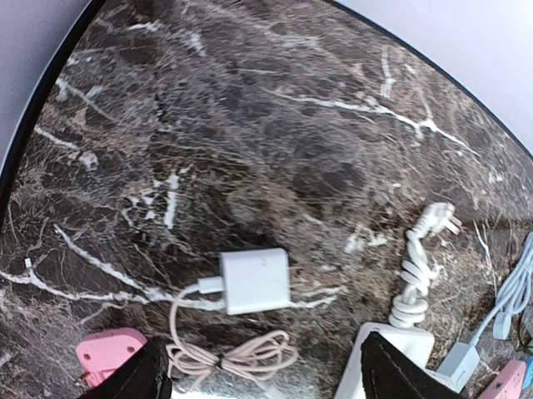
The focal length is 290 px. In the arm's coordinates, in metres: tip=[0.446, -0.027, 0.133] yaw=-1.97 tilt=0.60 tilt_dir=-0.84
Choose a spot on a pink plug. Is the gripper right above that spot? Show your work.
Pink plug: pixel (104, 351)
Spot straight below the gripper: (227, 300)
Error right in the image ≈ -0.089 m
Error up in the image ≈ -0.041 m
Image right, in the arm's axes = (cos(yaw), sin(yaw)) = (cos(-1.97), sin(-1.97)) = (-0.389, -0.921)
Image up, in the arm's axes = (-sin(yaw), cos(yaw)) = (0.921, -0.389)
Move = error right × image right + error up × image up = -0.089 × (-0.389, -0.921) + (-0.041) × (0.921, -0.389) = (-0.003, 0.098) m
Target = tip + move = (0.446, -0.027) + (-0.003, 0.098) = (0.443, 0.071) m
Length of the move = √((-0.003)² + 0.098²) = 0.098 m
Lined up (within 0.02 m)? 0.098 ≥ 0.02, so no
